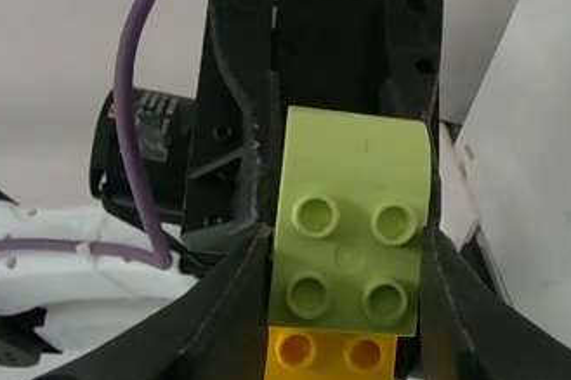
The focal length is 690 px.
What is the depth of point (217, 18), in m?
0.23
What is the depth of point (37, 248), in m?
0.42
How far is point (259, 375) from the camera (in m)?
0.12
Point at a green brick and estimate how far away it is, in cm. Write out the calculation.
Location: (351, 236)
Opposite edges: (340, 332), (362, 114)
Size in pixels = √((362 - 340)² + (332 - 114)²) = 219 px
Actual size ≈ 4.7 cm
Distance = focal length × actual size / size in pixels = 690 × 4.7 / 219 = 14.8 cm
